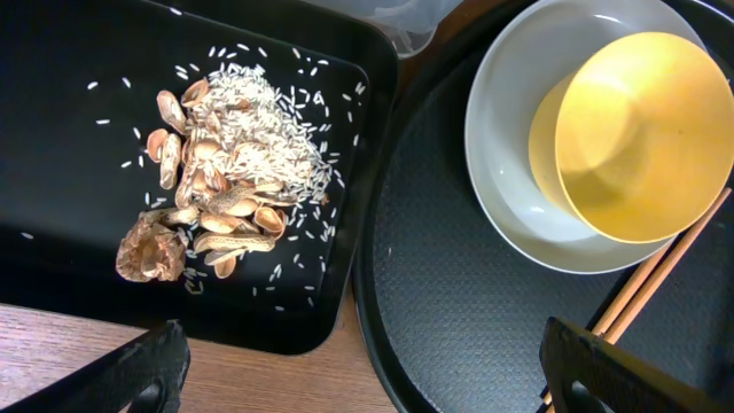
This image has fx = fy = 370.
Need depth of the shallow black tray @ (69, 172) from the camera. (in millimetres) 219 millimetres from the camera.
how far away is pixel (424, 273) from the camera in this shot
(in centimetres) 25.6 centimetres or so.
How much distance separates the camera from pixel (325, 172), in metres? Close to 0.241 metres.
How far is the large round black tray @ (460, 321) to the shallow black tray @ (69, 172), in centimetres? About 26.7 centimetres, straight-line.
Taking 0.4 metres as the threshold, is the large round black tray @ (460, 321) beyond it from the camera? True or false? False.
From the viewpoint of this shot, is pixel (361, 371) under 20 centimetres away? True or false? False.
